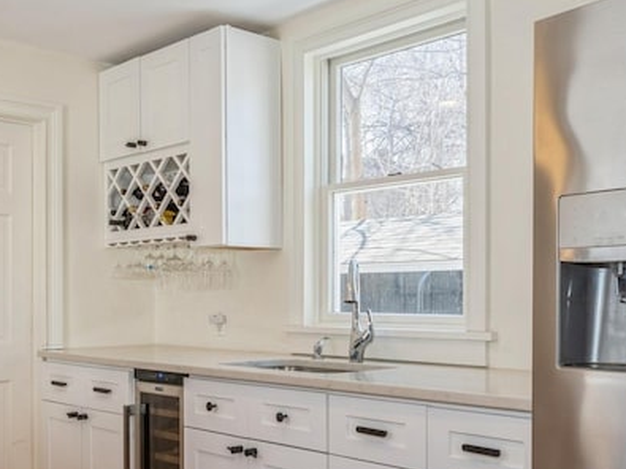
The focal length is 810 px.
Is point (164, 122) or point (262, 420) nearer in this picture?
point (262, 420)

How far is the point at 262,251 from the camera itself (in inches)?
142

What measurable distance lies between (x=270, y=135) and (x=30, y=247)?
51.3 inches

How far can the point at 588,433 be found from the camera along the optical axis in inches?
62.3

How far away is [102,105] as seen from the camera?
402 centimetres

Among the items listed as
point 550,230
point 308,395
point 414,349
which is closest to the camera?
point 550,230

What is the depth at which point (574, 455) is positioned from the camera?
161cm

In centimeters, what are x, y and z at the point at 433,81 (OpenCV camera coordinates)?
(45, -57, 308)

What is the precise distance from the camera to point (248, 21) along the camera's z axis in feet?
11.6

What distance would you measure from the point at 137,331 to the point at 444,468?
2412 millimetres

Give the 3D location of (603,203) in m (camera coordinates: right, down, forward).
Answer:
(0.57, -0.06, 1.59)

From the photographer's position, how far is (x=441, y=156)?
303 centimetres

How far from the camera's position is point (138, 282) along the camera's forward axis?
164 inches

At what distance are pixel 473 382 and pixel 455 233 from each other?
2.71 feet

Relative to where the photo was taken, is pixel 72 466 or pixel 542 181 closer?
pixel 542 181

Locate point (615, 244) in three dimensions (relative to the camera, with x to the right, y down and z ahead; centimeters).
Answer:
(58, 2, 156)

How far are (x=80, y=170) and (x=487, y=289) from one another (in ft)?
7.14

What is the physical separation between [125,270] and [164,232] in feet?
2.11

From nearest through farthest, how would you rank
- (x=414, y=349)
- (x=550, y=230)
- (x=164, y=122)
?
(x=550, y=230) < (x=414, y=349) < (x=164, y=122)

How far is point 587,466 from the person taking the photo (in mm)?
1586

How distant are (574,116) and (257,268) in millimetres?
2168

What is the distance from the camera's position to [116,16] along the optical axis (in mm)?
3454

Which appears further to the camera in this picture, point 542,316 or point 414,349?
point 414,349
